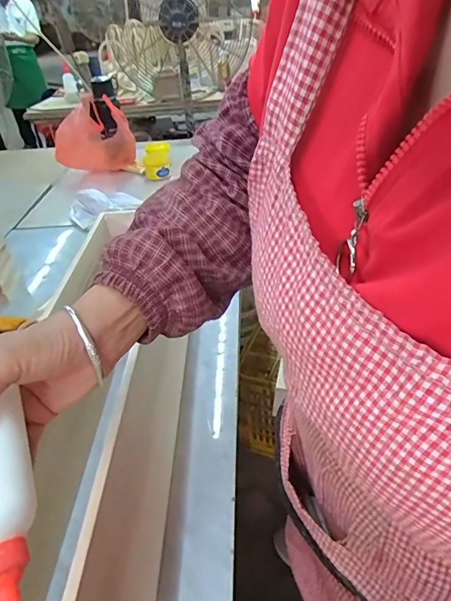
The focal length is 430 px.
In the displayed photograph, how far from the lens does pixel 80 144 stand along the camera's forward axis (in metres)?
1.312

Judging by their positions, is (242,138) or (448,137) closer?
(448,137)

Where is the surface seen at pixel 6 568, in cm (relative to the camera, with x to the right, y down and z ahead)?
(-11.4, 14.0, 22.6)

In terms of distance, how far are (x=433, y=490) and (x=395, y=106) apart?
5.58 inches

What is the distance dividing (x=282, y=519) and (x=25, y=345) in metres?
1.046

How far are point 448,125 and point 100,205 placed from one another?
109.3cm

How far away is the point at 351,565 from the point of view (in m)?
0.310

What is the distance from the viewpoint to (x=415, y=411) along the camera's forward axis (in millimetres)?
155

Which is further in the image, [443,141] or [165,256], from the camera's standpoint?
[165,256]

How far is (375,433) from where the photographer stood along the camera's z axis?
0.565ft

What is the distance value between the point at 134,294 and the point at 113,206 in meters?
0.892

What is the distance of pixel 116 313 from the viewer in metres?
0.310

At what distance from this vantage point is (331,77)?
20.2 centimetres

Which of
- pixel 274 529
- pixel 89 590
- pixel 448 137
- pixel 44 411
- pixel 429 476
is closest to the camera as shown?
pixel 448 137

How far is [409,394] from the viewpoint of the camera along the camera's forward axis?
6.10 inches

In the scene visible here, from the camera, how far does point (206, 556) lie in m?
0.449

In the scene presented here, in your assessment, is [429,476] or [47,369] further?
[47,369]

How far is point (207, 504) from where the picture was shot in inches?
19.33

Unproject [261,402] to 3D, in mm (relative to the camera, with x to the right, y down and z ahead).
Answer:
(100, 286, 1214)

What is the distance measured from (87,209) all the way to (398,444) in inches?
43.28

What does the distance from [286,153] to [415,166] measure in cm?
8.8

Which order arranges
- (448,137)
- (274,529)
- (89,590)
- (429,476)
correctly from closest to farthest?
(448,137) < (429,476) < (89,590) < (274,529)

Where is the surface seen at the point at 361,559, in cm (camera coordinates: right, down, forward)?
(9.5, 18.1, 30.4)
